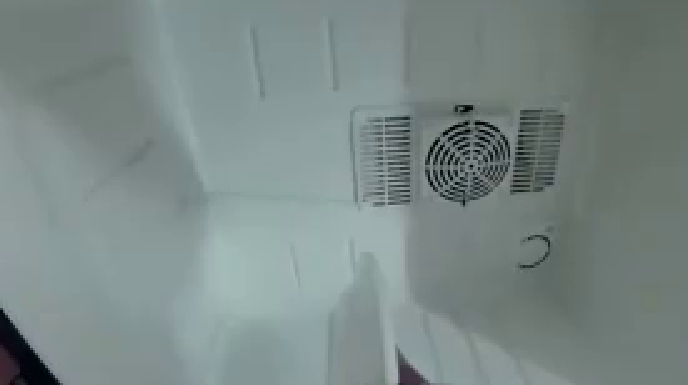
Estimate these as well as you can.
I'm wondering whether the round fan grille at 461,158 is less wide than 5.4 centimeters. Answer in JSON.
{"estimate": false}

